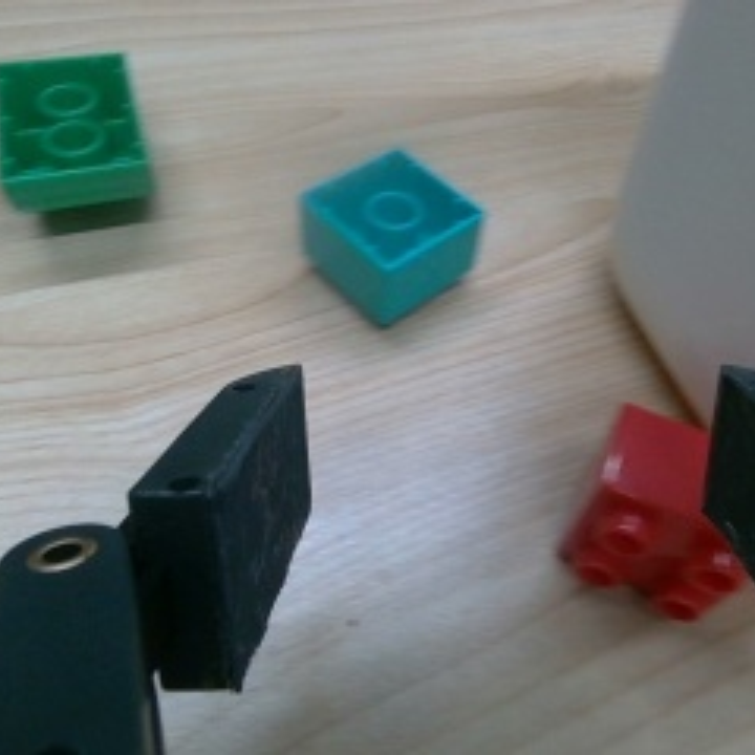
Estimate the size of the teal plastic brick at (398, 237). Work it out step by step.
Physical span ≈ 3.7 cm
Edges: (336, 176), (448, 287)
Span in pixels = sqrt((448 - 336)^2 + (287 - 176)^2) = 158 px
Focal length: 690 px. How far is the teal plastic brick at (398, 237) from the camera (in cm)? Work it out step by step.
Distance = focal length * physical span / span in pixels = 690 * 3.7 / 158 = 16.2 cm
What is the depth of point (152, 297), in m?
0.16
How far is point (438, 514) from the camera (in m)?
0.14
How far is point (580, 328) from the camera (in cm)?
17.4
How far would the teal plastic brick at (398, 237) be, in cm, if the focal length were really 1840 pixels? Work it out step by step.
Distance = focal length * physical span / span in pixels = 1840 * 3.7 / 158 = 43.1 cm
